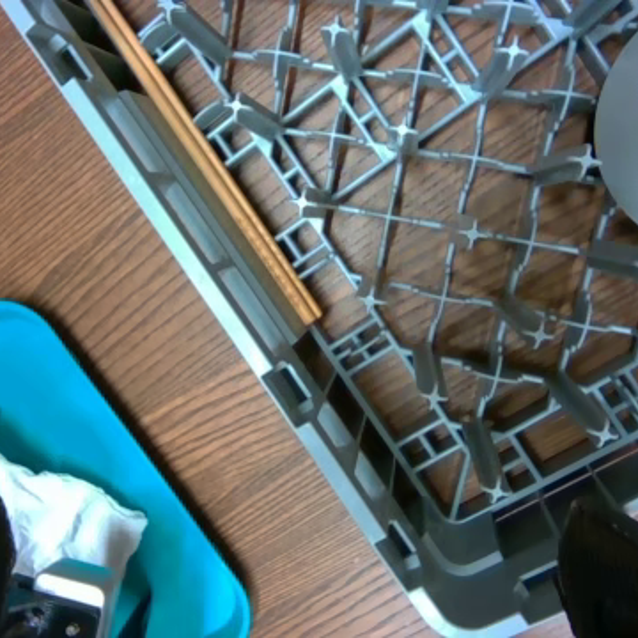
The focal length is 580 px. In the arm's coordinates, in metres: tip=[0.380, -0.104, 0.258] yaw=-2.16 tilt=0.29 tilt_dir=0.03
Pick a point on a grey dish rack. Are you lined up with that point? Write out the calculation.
Grey dish rack: pixel (463, 543)
Spot straight below the gripper: (361, 293)
Error right in the image ≈ 0.063 m
Error up in the image ≈ -0.134 m
Image right, in the arm's axes = (cos(yaw), sin(yaw)) = (cos(-2.16), sin(-2.16)) = (-0.556, -0.831)
Image up, in the arm's axes = (-sin(yaw), cos(yaw)) = (0.831, -0.556)
Move = error right × image right + error up × image up = 0.063 × (-0.556, -0.831) + (-0.134) × (0.831, -0.556) = (-0.146, 0.022) m
New position = tip + move = (0.380, -0.104) + (-0.146, 0.022) = (0.234, -0.082) m
Distance to move = √((-0.146)² + 0.022²) = 0.148 m
Lined up (within 0.02 m)? 0.148 ≥ 0.02, so no
